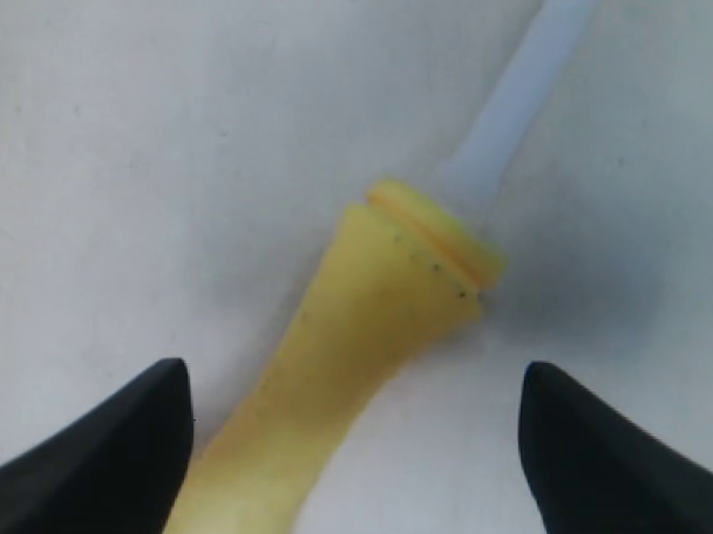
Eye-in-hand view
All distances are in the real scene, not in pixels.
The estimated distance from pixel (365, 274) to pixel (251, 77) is 0.081 m.
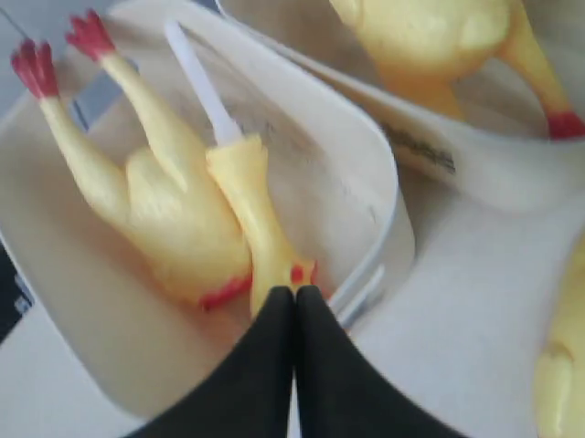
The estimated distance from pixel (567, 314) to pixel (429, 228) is 0.099 m.
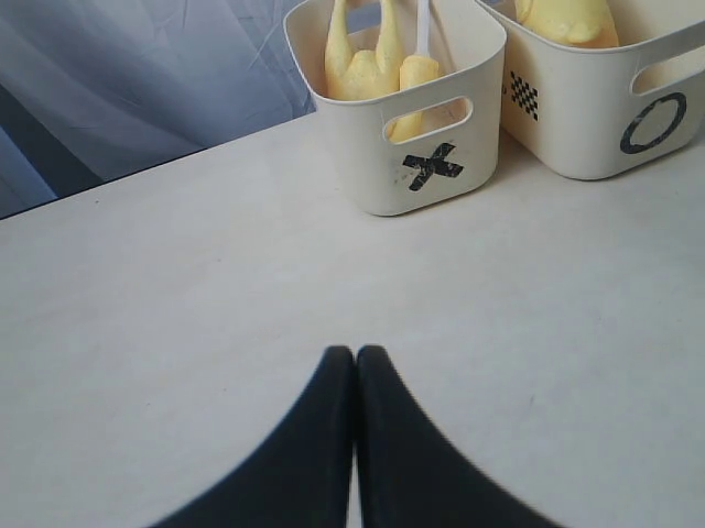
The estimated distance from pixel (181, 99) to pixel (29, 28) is 0.217 m.
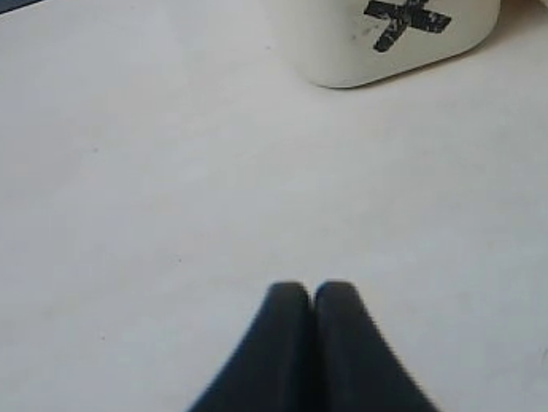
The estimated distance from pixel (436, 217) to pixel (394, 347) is 0.086 m.
